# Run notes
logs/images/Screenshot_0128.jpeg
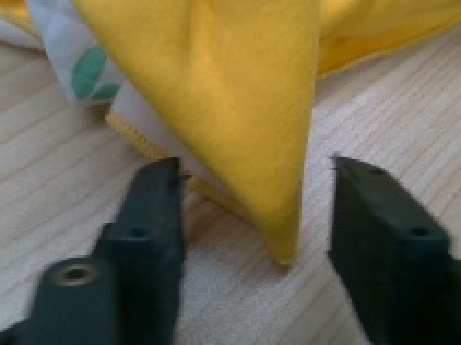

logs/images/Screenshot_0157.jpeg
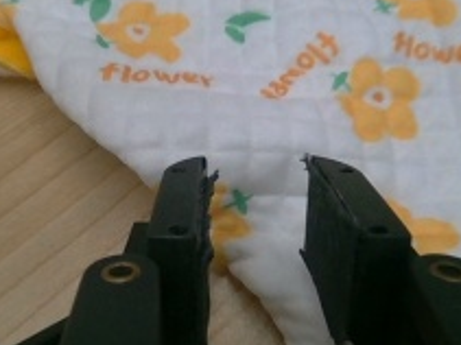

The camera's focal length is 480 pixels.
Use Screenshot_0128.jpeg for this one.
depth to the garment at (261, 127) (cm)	8.3
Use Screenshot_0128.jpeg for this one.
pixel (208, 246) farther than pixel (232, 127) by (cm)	3.6
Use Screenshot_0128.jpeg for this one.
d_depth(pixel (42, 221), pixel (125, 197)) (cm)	3.4
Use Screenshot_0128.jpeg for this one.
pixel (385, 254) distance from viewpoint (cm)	7.4
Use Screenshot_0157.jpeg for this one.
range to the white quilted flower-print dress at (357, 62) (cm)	14.8
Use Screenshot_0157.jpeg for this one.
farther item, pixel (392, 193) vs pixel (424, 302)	pixel (392, 193)
